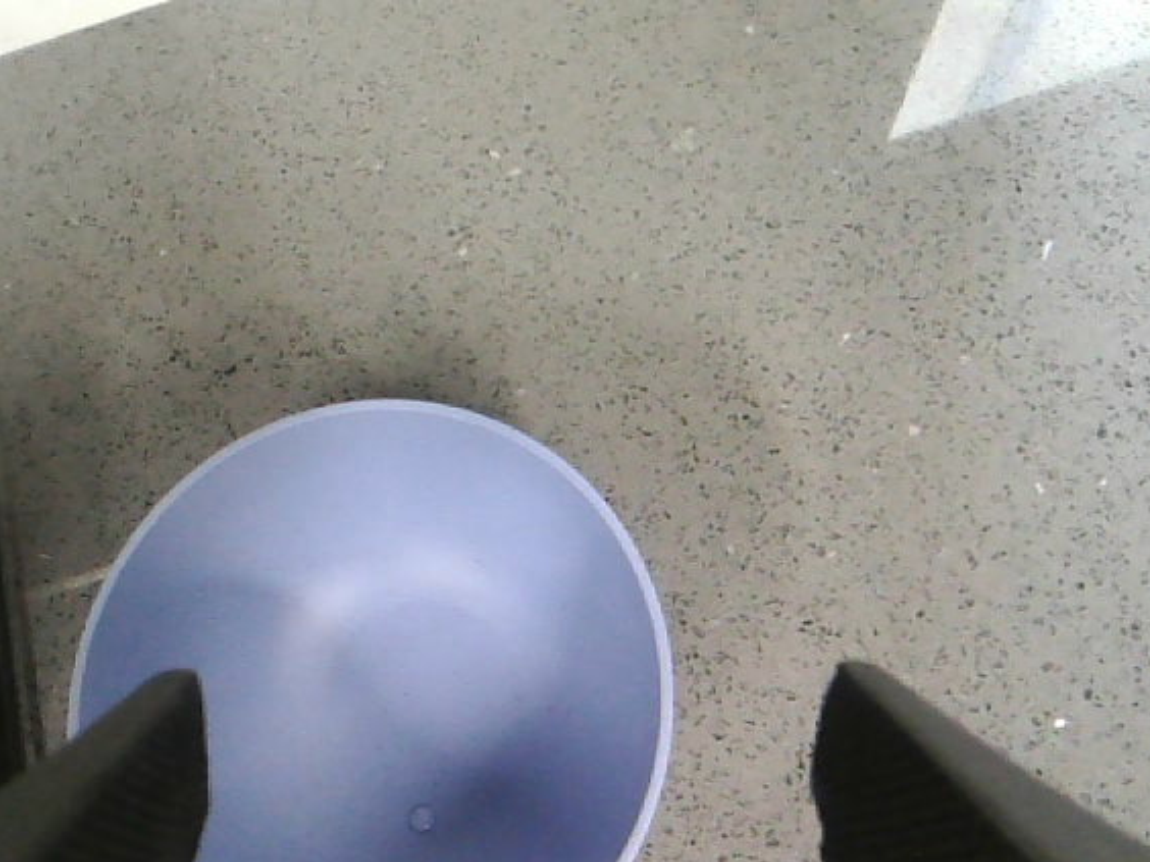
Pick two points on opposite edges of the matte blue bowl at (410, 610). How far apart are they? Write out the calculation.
Actual span ≈ 14.8 cm
Edges: (74, 689), (671, 689)
Span in the image = 671 − 74 = 597 px
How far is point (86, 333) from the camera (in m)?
0.373
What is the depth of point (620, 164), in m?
0.371
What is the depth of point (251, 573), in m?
0.300
